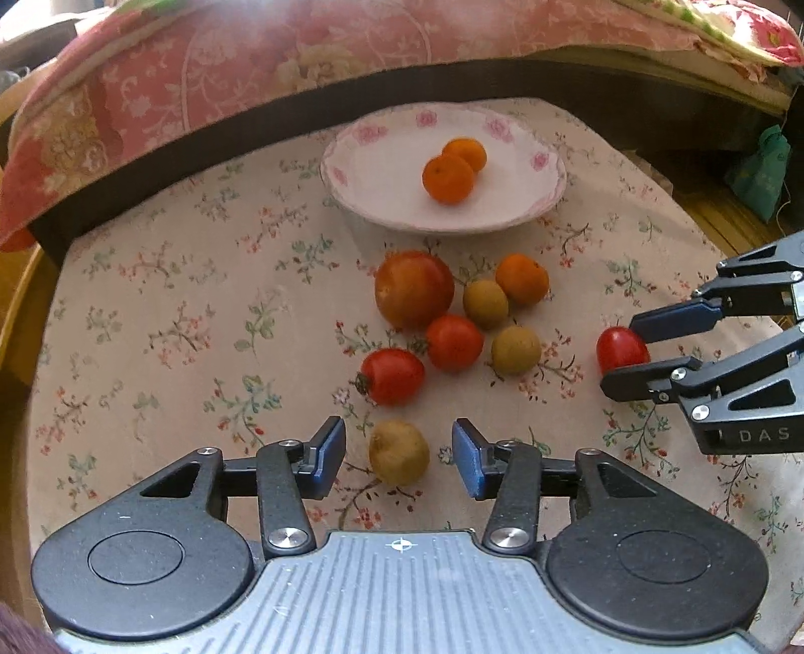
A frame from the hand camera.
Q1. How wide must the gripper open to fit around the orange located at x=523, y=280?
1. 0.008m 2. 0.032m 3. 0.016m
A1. 2.

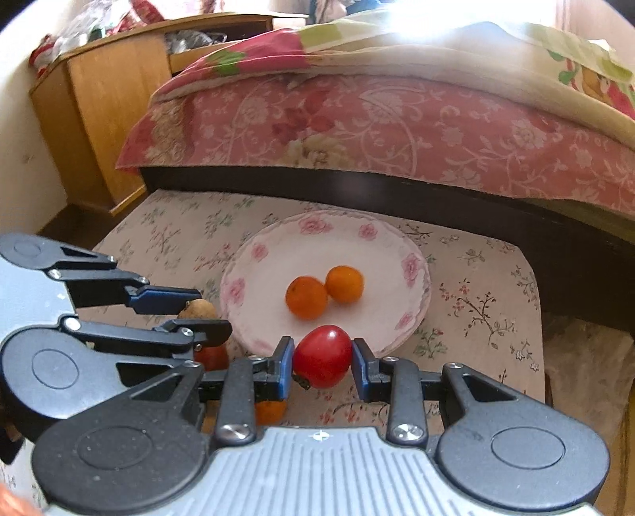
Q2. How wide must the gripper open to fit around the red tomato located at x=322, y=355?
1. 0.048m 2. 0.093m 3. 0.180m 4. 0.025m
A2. 4.

